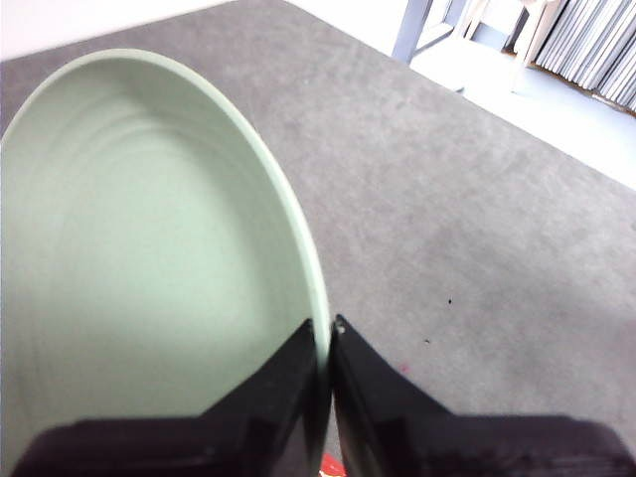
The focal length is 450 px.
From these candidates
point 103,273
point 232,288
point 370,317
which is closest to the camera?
point 232,288

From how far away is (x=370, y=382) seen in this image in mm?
90

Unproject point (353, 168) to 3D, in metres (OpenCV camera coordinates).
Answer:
(0.031, -0.079, 0.504)

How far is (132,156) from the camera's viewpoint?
16.6 cm

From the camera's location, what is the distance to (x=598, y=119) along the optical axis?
249.9 cm

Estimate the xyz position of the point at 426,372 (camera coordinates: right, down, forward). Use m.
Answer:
(0.080, 0.105, 0.356)

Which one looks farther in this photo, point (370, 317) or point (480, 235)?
point (480, 235)

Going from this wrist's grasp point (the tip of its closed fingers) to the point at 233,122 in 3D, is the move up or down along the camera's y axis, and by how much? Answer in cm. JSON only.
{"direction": "up", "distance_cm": 5.9}

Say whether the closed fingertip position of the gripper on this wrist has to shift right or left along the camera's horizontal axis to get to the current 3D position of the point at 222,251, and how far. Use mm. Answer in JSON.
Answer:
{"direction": "left", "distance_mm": 36}

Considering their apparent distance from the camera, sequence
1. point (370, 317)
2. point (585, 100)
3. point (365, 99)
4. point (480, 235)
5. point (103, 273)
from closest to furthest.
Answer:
point (103, 273)
point (370, 317)
point (480, 235)
point (365, 99)
point (585, 100)

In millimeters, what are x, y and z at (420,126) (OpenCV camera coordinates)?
(125, -148, 593)

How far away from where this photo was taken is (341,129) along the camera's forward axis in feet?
1.796

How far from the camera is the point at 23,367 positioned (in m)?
0.186

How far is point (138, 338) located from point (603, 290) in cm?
45.9

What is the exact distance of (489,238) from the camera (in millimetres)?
477

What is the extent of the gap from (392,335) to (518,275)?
0.536ft

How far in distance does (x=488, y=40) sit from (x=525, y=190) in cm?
266.9

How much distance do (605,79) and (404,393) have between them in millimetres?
3048

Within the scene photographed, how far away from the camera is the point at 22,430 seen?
182 millimetres

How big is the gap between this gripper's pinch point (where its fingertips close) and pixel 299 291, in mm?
14

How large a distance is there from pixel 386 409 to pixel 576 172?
0.629 m

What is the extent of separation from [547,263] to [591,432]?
460 millimetres

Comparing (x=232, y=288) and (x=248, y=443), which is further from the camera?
(x=232, y=288)

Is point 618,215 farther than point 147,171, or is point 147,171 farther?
point 618,215

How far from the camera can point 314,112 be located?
0.559 meters

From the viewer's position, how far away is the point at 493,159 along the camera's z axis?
22.79 inches

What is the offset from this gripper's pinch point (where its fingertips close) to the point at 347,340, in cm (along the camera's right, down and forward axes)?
(0.6, -0.2, -2.1)
